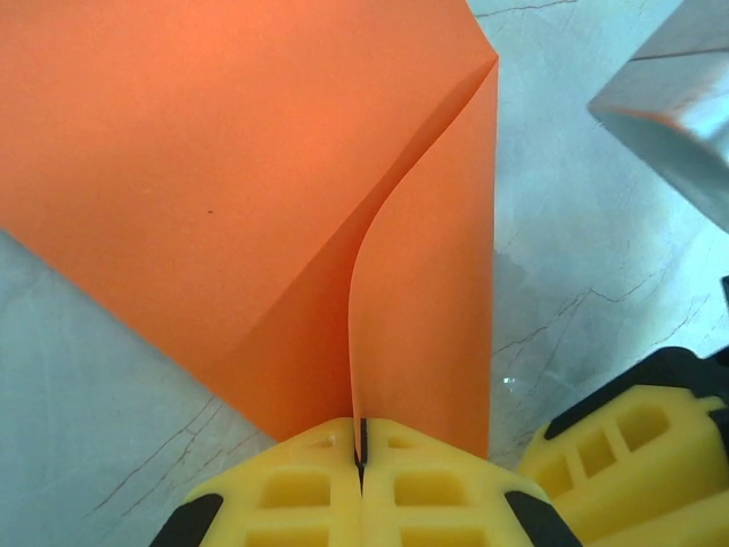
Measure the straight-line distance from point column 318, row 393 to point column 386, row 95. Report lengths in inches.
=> 2.5
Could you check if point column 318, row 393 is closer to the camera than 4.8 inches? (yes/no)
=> yes
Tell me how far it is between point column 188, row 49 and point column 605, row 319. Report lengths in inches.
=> 5.3
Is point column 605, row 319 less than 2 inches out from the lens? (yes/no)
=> no
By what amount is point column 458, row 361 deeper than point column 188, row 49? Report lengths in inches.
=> 1.3
